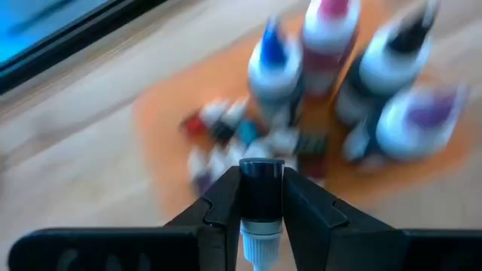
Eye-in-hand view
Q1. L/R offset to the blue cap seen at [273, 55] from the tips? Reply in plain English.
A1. Maybe 0.2 in right.

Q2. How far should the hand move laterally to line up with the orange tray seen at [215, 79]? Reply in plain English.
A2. About 1.5 in left, I think.

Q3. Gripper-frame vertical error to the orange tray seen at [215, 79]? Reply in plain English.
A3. You'd move 1.1 in up.

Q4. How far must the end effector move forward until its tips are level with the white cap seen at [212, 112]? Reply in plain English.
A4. 4.5 in forward.

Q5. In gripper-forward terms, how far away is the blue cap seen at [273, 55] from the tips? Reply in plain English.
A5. 1.3 in.

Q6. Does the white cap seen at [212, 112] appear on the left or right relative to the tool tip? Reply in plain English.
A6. For the white cap seen at [212, 112], it's left.

